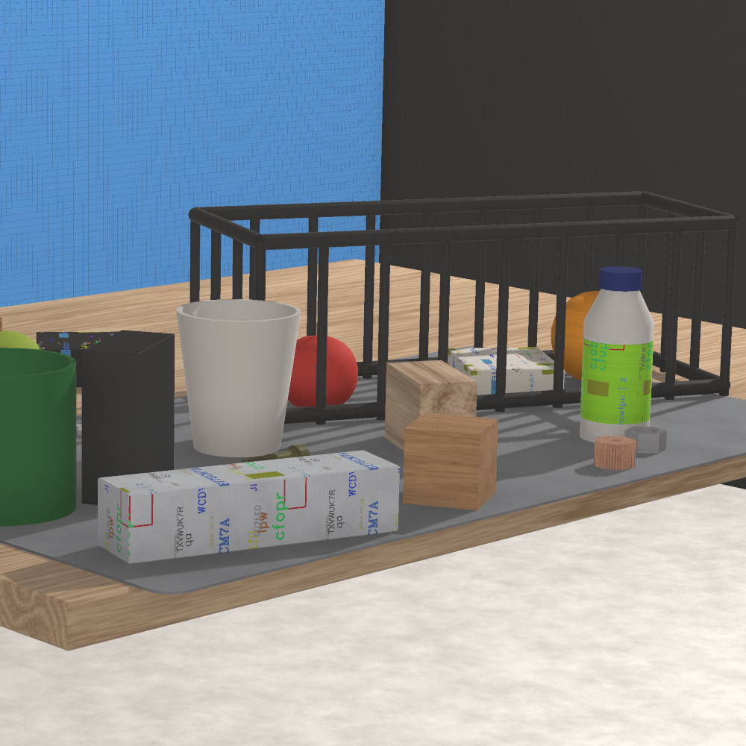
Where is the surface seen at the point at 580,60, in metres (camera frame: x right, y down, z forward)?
(0.397, -0.598, 5.005)

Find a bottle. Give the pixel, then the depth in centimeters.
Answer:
(616,356), 183.8 centimeters

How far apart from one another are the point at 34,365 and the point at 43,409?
7.7cm

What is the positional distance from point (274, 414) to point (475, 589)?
2.43 meters

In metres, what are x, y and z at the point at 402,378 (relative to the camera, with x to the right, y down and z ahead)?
(0.020, 0.004, 1.813)

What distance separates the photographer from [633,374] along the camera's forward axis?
184.2 cm

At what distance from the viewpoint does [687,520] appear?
4.64 meters

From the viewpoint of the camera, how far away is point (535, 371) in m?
1.98

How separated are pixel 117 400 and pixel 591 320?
1.253 feet

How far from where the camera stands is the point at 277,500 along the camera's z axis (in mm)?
1560

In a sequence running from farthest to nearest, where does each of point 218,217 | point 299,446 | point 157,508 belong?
point 218,217 > point 299,446 > point 157,508

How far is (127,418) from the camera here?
163.6 cm

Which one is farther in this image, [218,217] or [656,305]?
[656,305]

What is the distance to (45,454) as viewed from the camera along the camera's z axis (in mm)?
1601

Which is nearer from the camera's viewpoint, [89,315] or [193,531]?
[193,531]

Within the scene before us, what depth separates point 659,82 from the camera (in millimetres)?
4886

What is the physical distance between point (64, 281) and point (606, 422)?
304.4cm

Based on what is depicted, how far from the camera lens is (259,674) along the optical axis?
3741 mm
